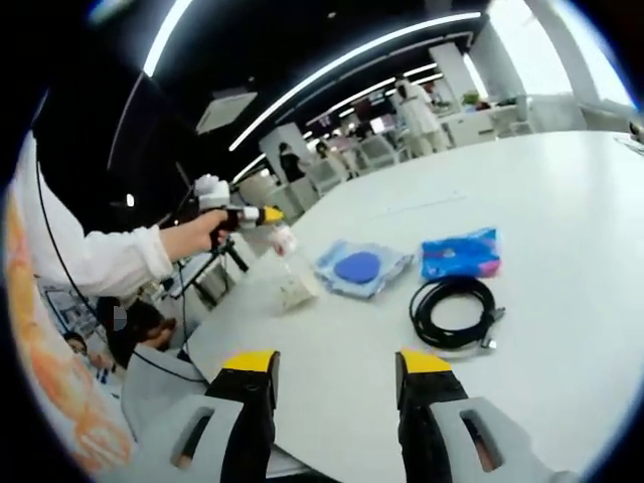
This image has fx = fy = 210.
additional distance the spot at <270, 152> beyond the spot at <337, 175>	2.02 m.
the crinkly blue packet at <460, 253> camera depth	0.29 m.
the small white box at <295, 294> distance to camera	0.38 m.
the spot at <271, 124> z distance from camera	4.69 m.
estimated depth of the spot at <483, 166>	0.52 m.
